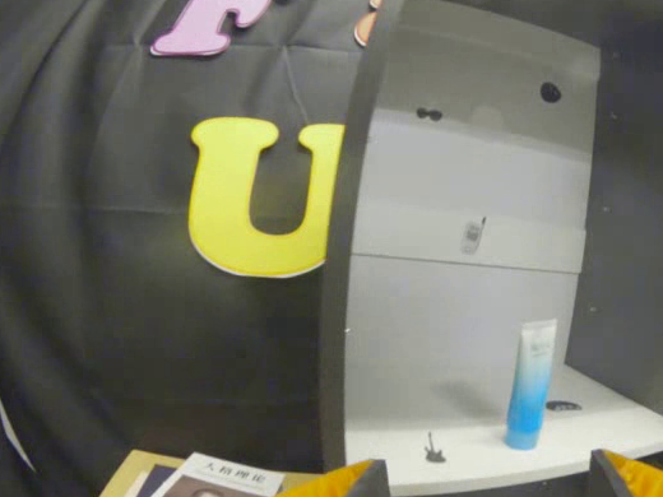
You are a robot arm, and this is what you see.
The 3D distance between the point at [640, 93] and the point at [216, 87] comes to 0.75 metres.
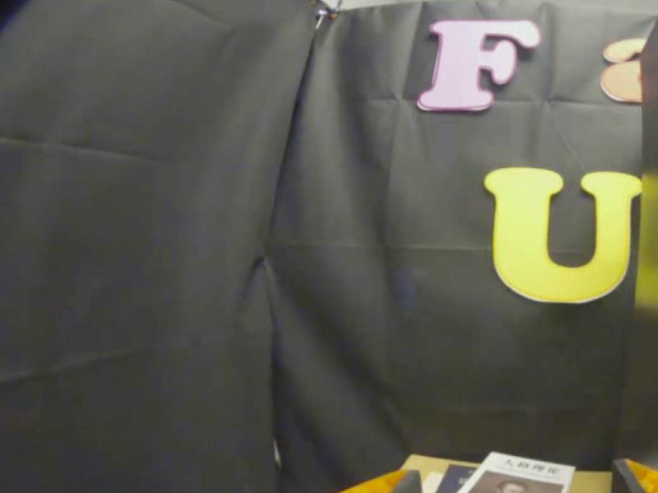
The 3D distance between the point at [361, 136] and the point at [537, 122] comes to 0.41 metres.
